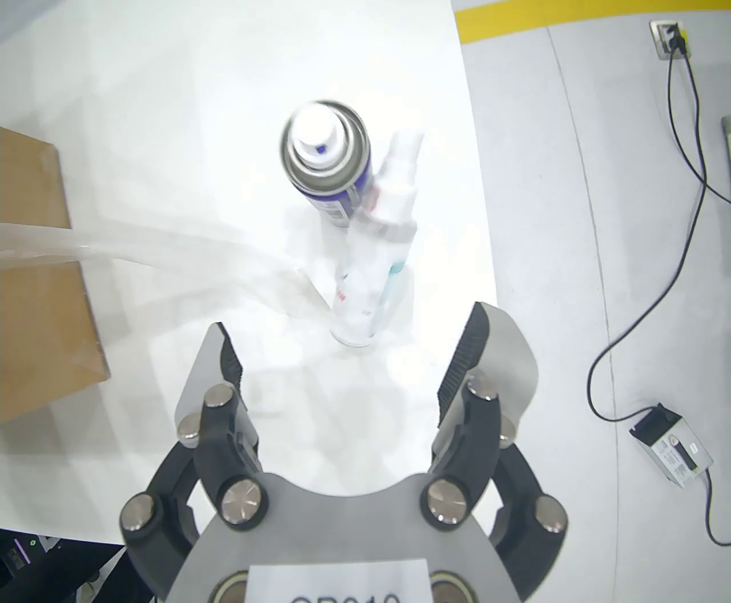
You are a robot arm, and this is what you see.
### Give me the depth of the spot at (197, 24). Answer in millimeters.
around 227mm

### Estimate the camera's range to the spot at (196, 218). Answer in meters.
around 0.244m

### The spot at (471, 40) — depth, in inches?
around 28.3in

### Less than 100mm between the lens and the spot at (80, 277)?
no

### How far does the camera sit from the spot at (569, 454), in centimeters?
around 77.5cm

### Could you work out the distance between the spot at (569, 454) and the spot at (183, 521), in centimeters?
around 106.5cm

